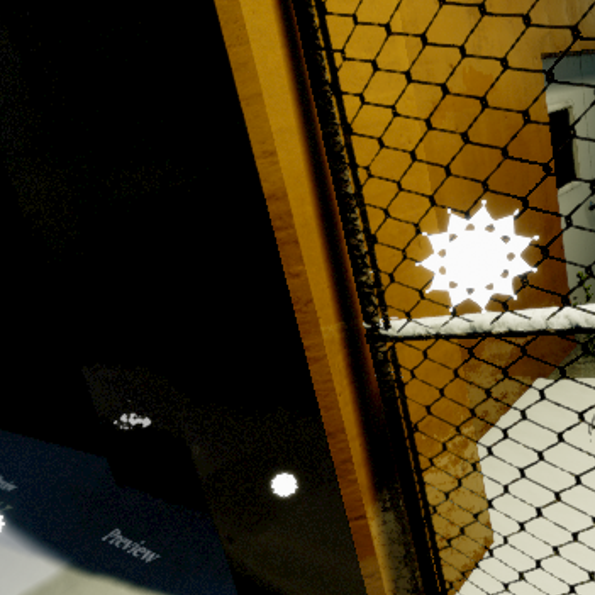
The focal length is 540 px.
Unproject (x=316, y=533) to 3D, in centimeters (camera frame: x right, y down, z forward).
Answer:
(7, 97, 213)

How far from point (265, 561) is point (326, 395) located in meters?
1.07

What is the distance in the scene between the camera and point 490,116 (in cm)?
421

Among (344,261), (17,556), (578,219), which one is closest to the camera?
(344,261)

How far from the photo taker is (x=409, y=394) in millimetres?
2264

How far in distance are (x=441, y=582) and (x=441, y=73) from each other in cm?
295

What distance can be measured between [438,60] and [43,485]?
472cm

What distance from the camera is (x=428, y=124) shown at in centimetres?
170

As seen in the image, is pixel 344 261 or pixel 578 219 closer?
pixel 344 261

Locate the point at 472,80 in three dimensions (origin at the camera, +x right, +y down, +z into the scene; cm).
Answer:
(111, -139, 402)

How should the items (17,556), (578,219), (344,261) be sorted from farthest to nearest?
(578,219) > (17,556) > (344,261)

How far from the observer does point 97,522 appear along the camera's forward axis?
381 cm

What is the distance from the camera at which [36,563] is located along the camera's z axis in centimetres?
340

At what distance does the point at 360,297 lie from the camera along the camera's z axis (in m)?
2.01

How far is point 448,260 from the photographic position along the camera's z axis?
1083 millimetres

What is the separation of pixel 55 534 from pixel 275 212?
338cm

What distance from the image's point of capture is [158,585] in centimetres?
291

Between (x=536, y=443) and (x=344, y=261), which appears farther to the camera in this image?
(x=536, y=443)

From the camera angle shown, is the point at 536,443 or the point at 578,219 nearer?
the point at 536,443

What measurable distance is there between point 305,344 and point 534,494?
2.00 meters

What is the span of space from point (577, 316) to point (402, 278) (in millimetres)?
778

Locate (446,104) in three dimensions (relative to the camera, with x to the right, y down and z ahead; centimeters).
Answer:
(88, -116, 374)

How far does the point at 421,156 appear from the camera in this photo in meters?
2.45
